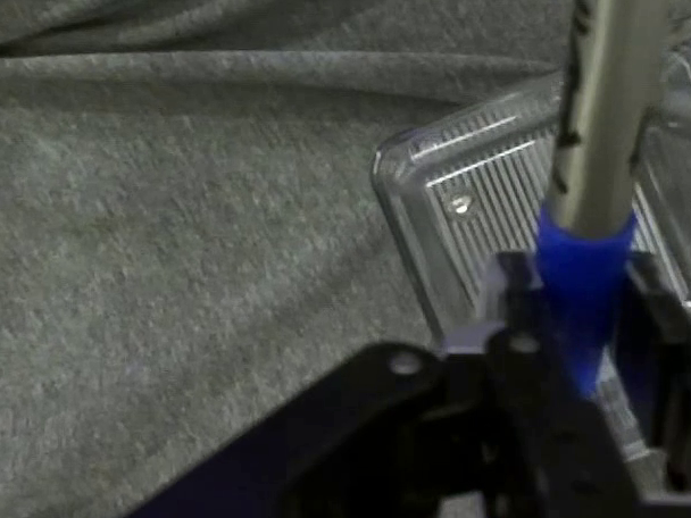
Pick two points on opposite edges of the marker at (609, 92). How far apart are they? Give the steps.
Real size: about 1.5 cm
Endpoints: (566, 84), (656, 102)
Size in pixels = sqrt((656 - 566)^2 + (102 - 84)^2) = 92 px
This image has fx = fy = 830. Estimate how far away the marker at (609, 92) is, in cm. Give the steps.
Depth = focal length * real size / size in pixels = 830 * 1.5 / 92 = 13.5 cm
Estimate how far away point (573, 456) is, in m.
0.094
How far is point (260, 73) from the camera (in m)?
0.305
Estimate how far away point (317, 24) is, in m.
0.308
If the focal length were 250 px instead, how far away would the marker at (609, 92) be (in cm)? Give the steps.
Depth = focal length * real size / size in pixels = 250 * 1.5 / 92 = 4.1 cm
